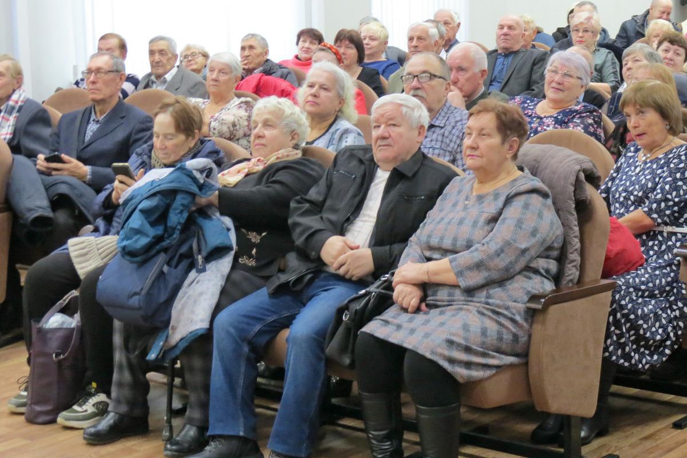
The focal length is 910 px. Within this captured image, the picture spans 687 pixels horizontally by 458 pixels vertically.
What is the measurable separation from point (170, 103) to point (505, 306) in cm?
151

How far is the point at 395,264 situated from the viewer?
267cm

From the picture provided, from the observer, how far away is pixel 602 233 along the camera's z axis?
8.15ft

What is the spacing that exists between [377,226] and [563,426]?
79cm

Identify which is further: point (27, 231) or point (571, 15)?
point (571, 15)

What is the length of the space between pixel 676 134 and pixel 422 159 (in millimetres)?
967

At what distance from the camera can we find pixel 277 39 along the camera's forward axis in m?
8.45

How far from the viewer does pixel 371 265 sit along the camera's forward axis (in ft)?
8.75

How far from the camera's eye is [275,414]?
3102 mm

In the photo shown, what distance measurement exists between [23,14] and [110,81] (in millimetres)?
3244

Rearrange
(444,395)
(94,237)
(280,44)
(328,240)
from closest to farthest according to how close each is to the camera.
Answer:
(444,395)
(328,240)
(94,237)
(280,44)

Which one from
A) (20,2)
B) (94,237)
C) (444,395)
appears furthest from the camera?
(20,2)

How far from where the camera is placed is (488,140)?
8.16ft

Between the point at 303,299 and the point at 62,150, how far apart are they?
1.92 m

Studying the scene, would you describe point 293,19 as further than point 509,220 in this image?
Yes

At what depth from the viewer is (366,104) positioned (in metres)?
5.31

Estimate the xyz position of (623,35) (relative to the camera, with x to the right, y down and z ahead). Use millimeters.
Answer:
(2365, -1634, 7664)

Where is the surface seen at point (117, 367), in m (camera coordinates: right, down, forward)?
(-0.74, 0.45, 2.95)

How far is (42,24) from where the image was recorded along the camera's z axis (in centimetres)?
708

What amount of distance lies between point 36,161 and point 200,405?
1.81 m

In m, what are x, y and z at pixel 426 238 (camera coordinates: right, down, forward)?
(0.23, 0.03, 2.54)

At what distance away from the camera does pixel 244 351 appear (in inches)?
104

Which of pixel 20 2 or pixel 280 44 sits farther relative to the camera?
pixel 280 44
